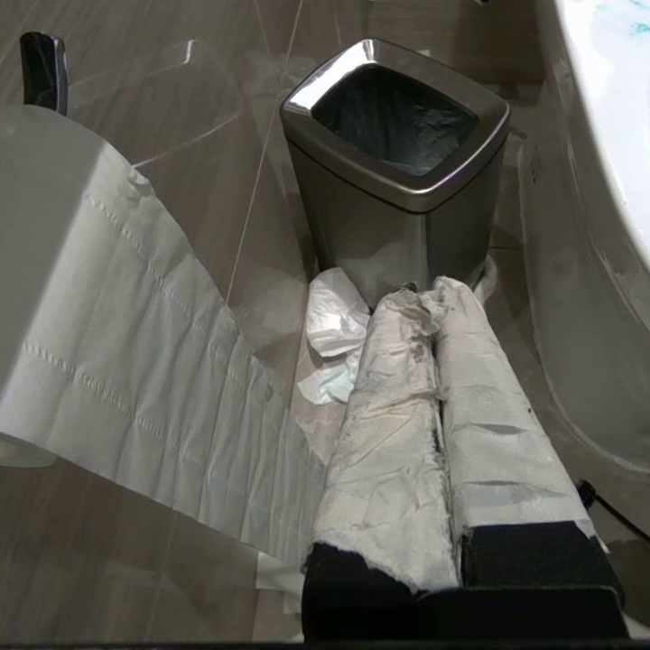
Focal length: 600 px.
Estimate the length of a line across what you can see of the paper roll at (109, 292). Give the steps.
True size ≈ 10.6 cm
Edge pixels: (61, 457), (144, 177)
Size in pixels = sqrt((144 - 61)^2 + (457 - 177)^2) = 292 px
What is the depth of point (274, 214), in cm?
72.6
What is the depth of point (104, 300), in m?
0.20
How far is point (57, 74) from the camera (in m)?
0.21
